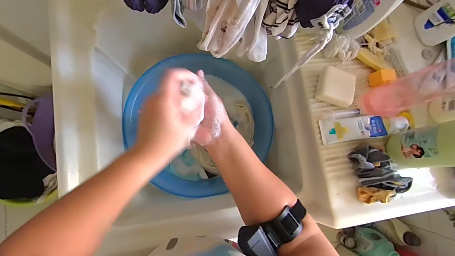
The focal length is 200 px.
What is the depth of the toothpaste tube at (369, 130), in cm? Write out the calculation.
Opposite edges: (319, 131), (409, 123)
Physical size ~ 17.2 cm
Size in the image = sqrt((409 - 319)**2 + (131 - 123)**2) = 90 px
Distance = focal length * physical size / size in the image = 200 * 17.2 / 90 = 38.2 cm
